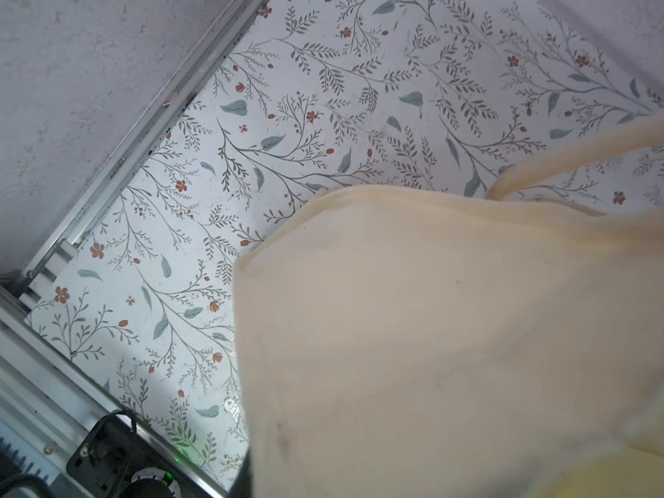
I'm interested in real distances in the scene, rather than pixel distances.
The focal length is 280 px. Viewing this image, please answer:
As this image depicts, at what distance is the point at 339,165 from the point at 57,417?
1.411ft

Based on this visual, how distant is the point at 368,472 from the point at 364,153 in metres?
0.301

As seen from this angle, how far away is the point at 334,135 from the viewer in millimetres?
350

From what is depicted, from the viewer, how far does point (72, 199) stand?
0.321 metres

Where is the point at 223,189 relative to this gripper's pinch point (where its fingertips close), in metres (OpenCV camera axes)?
(-0.123, -0.118, 0.232)

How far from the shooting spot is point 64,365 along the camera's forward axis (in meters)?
0.288

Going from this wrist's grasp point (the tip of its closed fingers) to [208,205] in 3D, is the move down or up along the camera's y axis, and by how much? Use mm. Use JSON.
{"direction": "up", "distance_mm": 100}

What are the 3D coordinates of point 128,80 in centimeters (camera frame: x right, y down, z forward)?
(-24.8, -19.3, 30.9)

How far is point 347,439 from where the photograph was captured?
0.212m

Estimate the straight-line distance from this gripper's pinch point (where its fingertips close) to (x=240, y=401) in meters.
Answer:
0.270

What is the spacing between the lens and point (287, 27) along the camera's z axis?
35.0 cm

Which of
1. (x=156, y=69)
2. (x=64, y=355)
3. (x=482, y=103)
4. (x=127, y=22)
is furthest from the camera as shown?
(x=482, y=103)

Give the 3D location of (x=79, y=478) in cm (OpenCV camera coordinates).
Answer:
(-27.4, 23.4, 27.0)

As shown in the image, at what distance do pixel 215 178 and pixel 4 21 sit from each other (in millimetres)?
201

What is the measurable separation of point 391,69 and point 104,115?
0.362 meters

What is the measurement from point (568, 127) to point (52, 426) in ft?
2.323

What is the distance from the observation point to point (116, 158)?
31.6 centimetres

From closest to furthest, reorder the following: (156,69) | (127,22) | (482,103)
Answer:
(127,22) → (156,69) → (482,103)

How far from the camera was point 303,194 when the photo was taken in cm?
34.1

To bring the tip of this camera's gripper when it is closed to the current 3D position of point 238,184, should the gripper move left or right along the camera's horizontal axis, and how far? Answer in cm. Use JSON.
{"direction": "left", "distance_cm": 10.4}

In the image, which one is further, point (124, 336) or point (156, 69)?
point (156, 69)

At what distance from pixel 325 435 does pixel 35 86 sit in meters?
0.371

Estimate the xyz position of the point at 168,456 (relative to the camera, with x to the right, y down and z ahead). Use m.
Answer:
(-0.182, 0.216, 0.291)

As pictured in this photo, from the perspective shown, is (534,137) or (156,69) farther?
(534,137)

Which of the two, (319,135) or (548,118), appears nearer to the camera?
(319,135)

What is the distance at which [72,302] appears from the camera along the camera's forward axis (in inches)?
11.60

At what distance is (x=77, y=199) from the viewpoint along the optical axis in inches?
12.29
